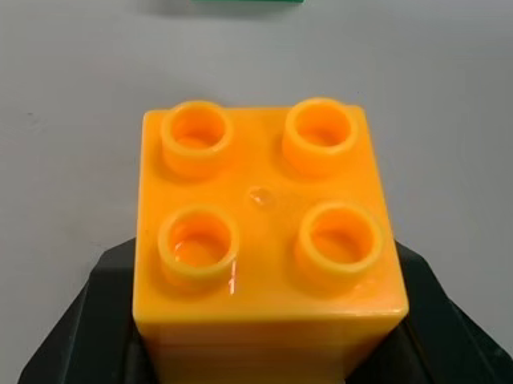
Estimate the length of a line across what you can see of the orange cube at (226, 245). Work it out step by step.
Physical span: about 3.4 cm
Edge pixels: (136, 248), (393, 242)
Span in the image = sqrt((393 - 136)^2 + (248 - 242)^2) = 257 px
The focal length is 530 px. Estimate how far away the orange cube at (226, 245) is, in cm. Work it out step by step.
Distance = focal length * physical span / span in the image = 530 * 3.4 / 257 = 7.0 cm
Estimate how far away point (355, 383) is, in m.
0.082
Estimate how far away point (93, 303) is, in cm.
7.1
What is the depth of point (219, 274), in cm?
6.3
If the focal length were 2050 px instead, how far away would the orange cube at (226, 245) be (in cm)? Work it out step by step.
Distance = focal length * physical span / span in the image = 2050 * 3.4 / 257 = 27.1 cm
